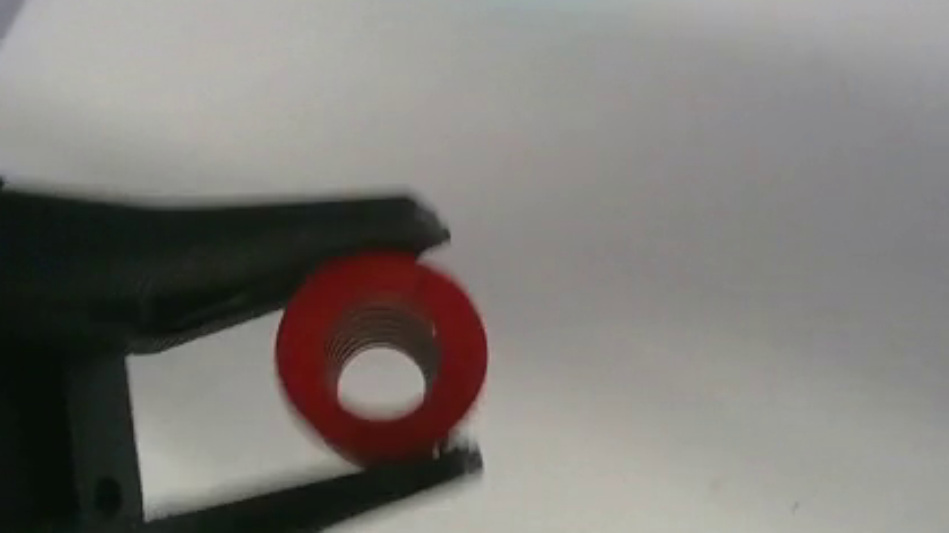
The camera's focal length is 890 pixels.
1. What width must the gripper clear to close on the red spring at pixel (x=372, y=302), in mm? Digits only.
28
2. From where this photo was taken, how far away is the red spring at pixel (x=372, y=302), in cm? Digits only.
11.8
